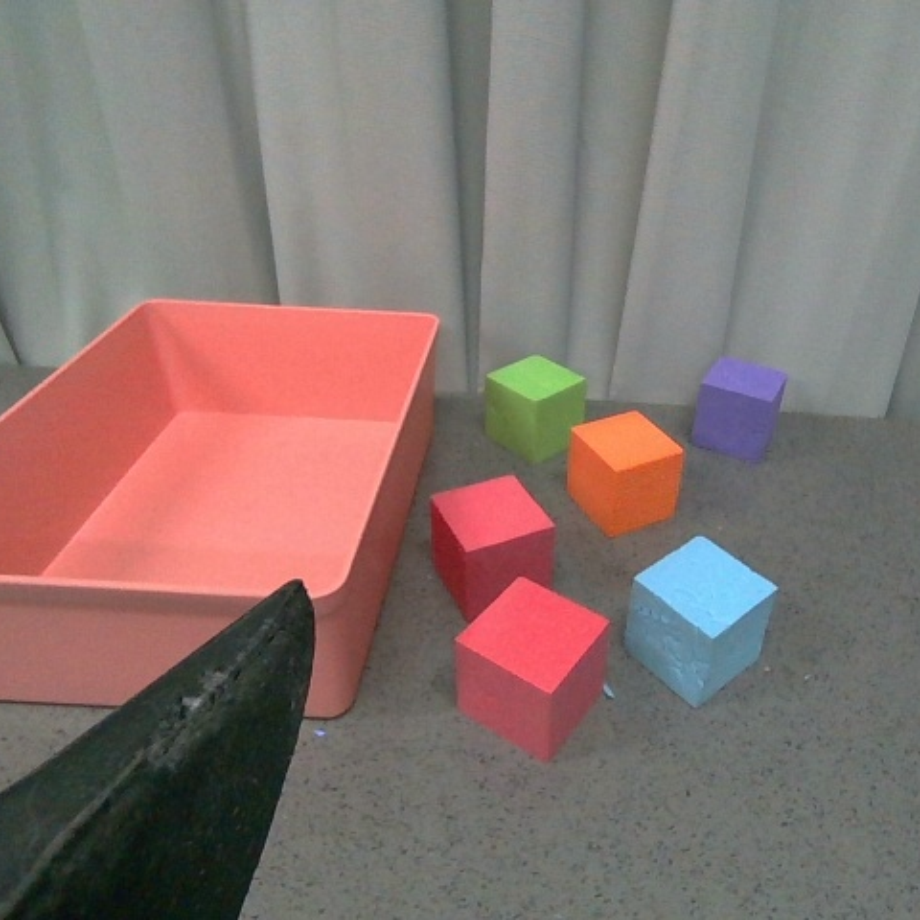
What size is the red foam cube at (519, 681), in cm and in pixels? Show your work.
Real span ≈ 8.0 cm
Edges: (491, 729), (568, 598)
Span in the image = √((568 - 491)² + (729 - 598)²) = 152 px
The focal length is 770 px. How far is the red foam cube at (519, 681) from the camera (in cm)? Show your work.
Depth = focal length · real span / span in the image = 770 · 8.0 / 152 = 40.5 cm
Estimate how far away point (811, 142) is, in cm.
60.2
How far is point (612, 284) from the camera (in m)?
0.68
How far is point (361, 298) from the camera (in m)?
0.68
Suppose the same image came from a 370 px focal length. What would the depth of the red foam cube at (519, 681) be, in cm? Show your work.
Depth = focal length · real span / span in the image = 370 · 8.0 / 152 = 19.5 cm
